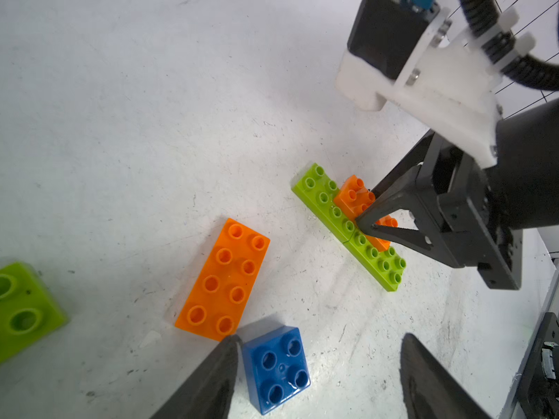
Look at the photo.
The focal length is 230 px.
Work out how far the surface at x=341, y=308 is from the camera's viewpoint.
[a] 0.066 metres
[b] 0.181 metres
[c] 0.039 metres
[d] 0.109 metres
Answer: [b]
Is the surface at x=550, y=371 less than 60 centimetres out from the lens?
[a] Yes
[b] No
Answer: [a]
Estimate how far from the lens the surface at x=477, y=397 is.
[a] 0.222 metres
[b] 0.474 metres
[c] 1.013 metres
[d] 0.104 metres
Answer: [a]
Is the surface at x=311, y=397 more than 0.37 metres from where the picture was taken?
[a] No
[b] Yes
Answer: [a]
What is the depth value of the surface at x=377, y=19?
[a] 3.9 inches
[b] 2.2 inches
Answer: [a]
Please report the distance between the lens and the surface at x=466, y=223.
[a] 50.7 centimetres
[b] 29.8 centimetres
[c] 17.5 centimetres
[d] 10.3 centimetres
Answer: [d]
